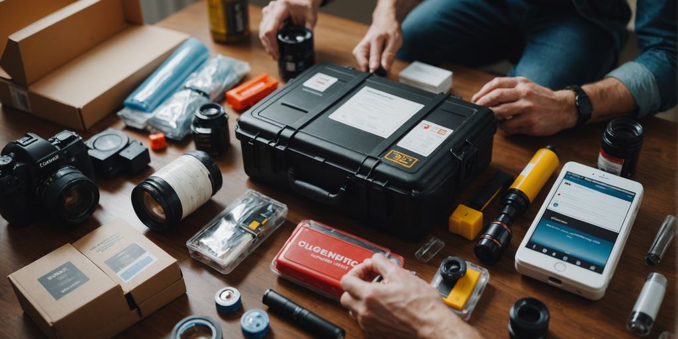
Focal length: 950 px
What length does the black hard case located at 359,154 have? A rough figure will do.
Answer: About 0.3 m
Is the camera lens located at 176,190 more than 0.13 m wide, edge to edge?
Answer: No
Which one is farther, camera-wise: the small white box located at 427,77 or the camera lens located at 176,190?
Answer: The small white box
